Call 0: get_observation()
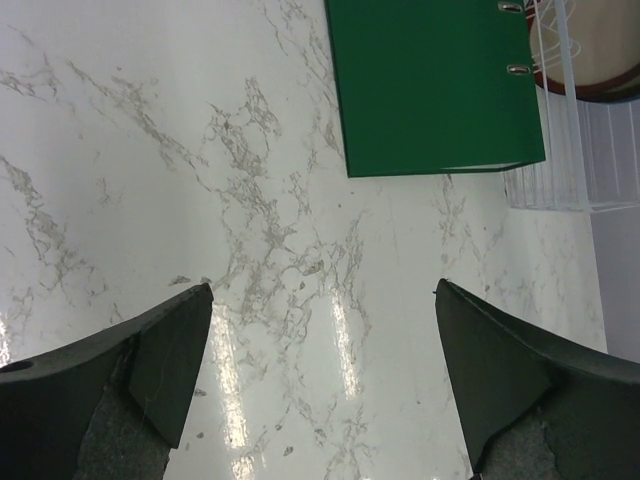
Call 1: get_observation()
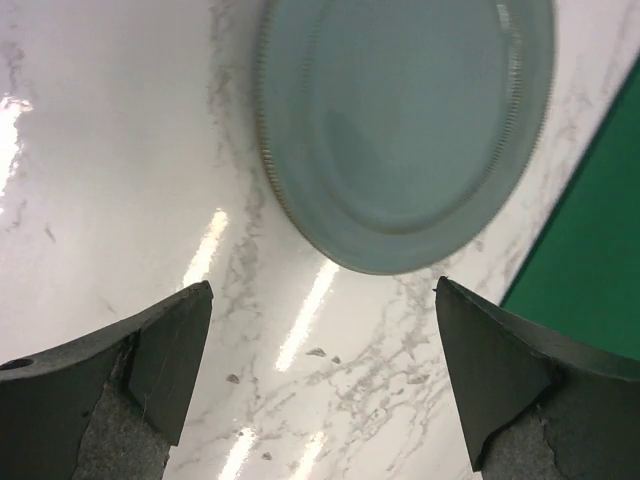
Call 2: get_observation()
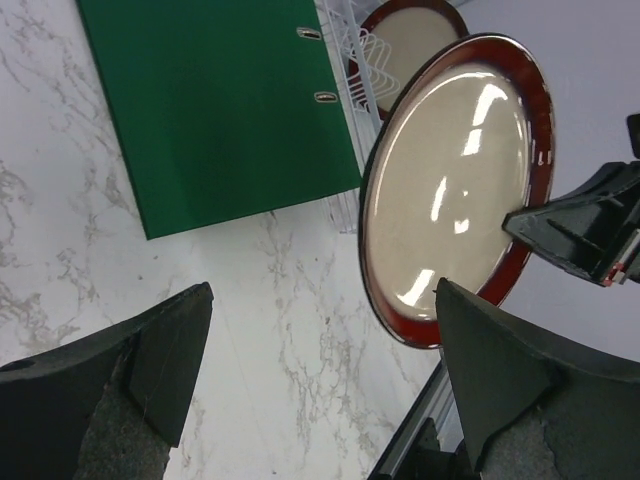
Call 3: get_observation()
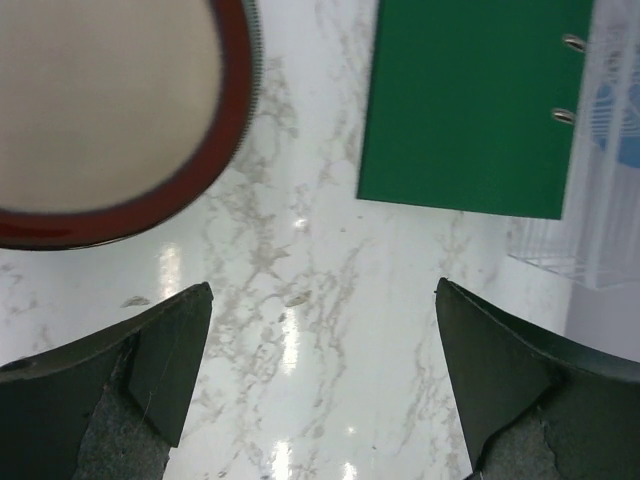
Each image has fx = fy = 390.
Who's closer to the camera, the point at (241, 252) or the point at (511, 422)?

Closer: the point at (511, 422)

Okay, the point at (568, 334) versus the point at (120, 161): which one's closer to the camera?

I'd say the point at (120, 161).

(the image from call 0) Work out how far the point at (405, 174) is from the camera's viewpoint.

Around 17.7 inches.

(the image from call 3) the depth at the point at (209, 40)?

It's about 8.8 inches away.

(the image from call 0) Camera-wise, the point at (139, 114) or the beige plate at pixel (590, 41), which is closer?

Closer: the point at (139, 114)

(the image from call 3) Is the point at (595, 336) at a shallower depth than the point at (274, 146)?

no

